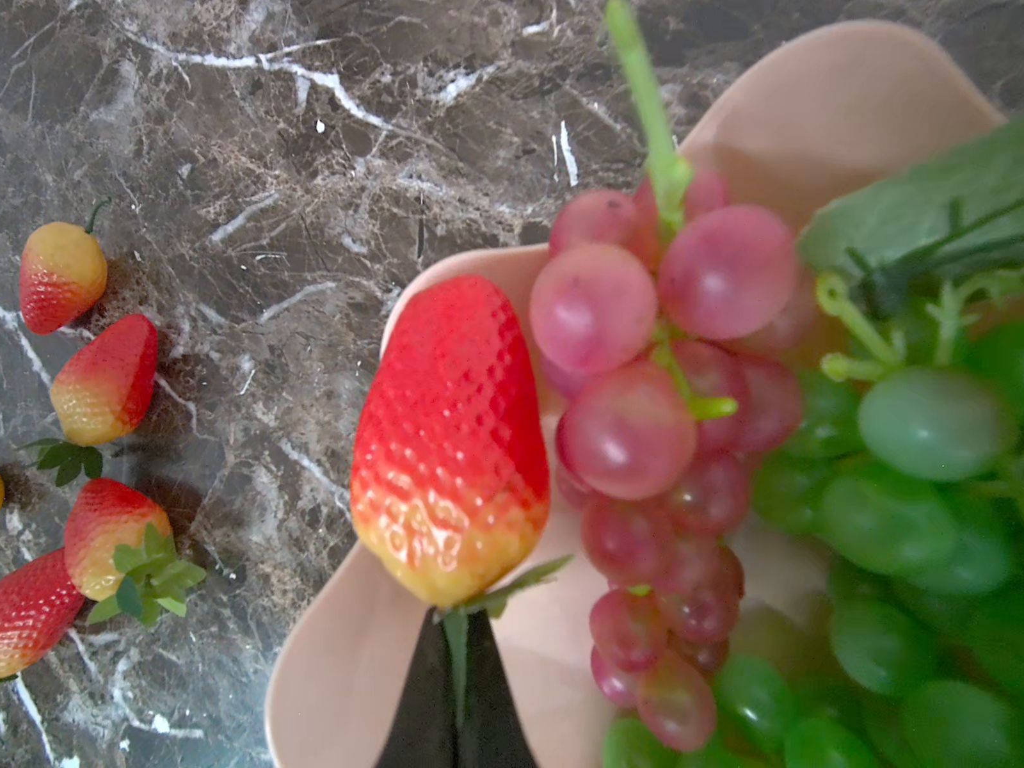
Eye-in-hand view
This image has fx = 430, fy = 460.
Stitching this image onto the left end of a panorama, would the fruit bowl located at 860,97 sit nearer the stitch line than the far edge?
A: no B: yes

B: yes

Relative to the fruit bowl located at 860,97, is the camera's pointing error a leftward one?
A: no B: yes

B: yes

